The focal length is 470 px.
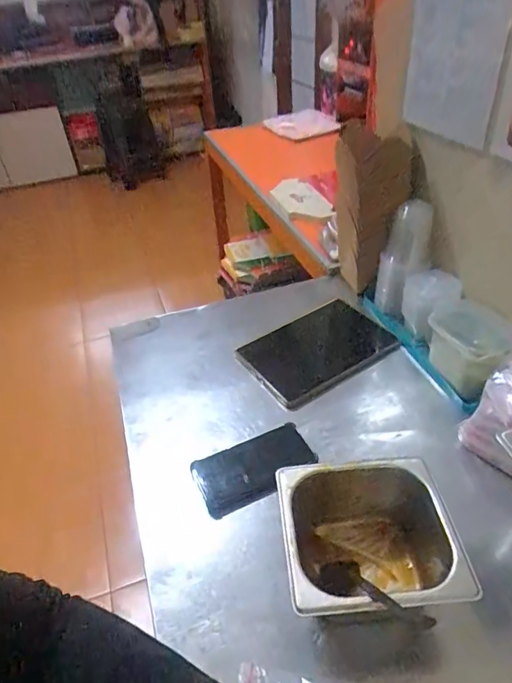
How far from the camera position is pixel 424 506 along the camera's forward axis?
57.2 centimetres

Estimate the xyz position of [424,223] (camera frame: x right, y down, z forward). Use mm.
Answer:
(292, -204, 820)

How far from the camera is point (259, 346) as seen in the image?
86.9cm

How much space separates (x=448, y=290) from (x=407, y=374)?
15.2cm

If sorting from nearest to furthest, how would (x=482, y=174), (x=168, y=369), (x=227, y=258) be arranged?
(x=482, y=174), (x=168, y=369), (x=227, y=258)

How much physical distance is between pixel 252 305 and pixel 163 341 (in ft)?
0.63

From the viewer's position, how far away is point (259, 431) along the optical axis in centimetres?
70.8

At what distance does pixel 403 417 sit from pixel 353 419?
0.264 ft

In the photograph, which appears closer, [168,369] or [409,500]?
[409,500]

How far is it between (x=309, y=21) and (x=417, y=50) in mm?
1742

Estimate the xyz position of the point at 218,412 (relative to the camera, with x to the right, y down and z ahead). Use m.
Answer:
(-0.060, 0.112, 0.745)

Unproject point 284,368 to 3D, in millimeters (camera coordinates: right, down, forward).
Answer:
(50, 47, 825)

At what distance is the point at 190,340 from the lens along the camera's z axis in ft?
2.89

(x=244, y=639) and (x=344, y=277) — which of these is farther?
(x=344, y=277)

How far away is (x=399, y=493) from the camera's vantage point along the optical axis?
56.3cm

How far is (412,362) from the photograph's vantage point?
803mm

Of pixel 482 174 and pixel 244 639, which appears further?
pixel 482 174

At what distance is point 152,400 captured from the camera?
0.77 m

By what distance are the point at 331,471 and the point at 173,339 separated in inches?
17.66

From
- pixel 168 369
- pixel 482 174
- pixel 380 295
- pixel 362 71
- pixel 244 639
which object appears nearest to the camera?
pixel 244 639

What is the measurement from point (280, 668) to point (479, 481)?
365mm

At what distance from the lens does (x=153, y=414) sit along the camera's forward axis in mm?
748

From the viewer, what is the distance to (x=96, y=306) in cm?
267.2
